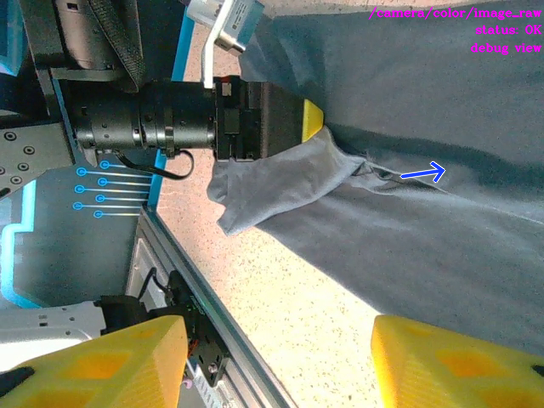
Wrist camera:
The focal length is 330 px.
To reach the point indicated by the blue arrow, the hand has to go right.
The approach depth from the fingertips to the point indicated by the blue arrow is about 156 mm.
